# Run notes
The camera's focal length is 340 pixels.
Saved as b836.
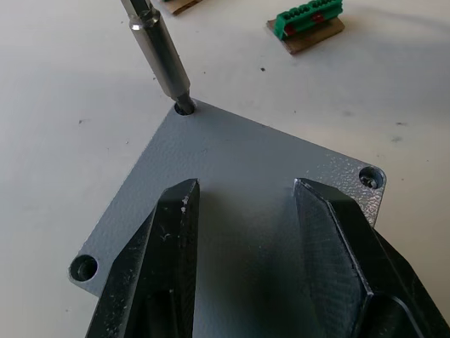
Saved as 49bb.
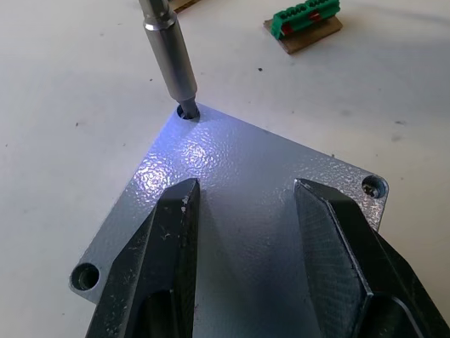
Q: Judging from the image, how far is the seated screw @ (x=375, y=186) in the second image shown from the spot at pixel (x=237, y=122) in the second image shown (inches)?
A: 2.0 in.
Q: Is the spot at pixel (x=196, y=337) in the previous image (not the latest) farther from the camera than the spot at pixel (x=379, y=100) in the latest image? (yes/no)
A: No.
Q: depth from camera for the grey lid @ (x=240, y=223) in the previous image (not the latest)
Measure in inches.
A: 4.0 in.
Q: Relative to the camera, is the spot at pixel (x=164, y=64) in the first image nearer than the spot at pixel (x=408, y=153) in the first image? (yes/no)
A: Yes.
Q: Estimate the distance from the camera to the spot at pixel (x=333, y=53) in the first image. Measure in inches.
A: 8.1 in.
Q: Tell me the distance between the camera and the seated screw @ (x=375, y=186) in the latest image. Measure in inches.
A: 4.2 in.
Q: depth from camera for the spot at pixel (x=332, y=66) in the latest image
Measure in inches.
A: 7.9 in.
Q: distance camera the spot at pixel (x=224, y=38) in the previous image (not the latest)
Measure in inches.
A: 8.2 in.
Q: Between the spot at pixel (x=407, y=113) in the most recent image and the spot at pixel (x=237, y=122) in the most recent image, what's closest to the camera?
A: The spot at pixel (x=237, y=122) in the most recent image.
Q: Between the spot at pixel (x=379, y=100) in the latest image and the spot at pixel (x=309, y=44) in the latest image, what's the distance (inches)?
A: 2.1 in.
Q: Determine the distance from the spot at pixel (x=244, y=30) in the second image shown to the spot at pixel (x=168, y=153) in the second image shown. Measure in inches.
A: 5.2 in.
